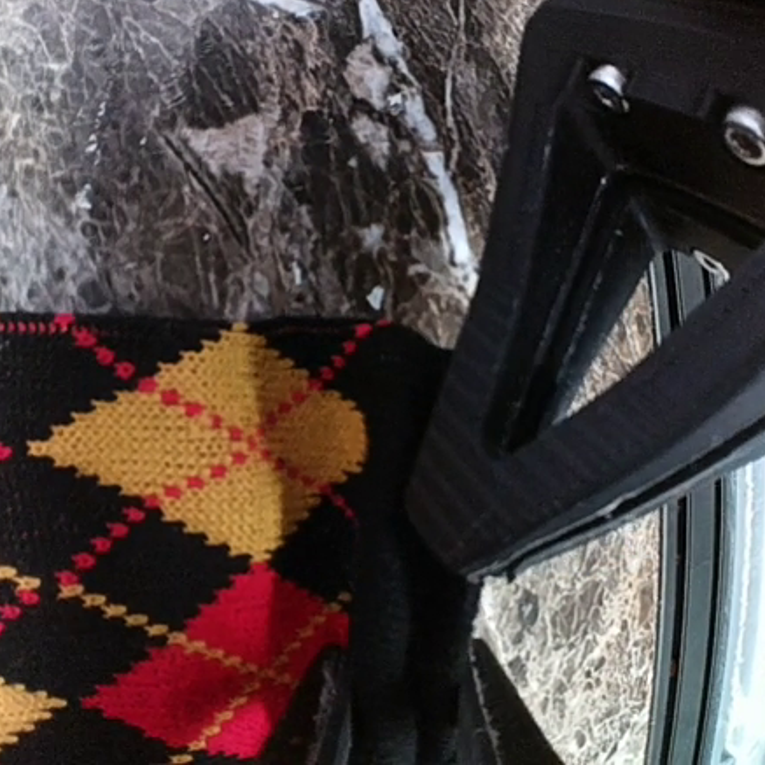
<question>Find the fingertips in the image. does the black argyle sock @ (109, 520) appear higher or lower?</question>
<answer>higher</answer>
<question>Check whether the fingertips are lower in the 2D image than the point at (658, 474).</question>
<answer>yes</answer>
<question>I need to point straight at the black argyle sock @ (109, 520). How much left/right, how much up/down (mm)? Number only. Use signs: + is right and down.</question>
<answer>(-40, -37)</answer>
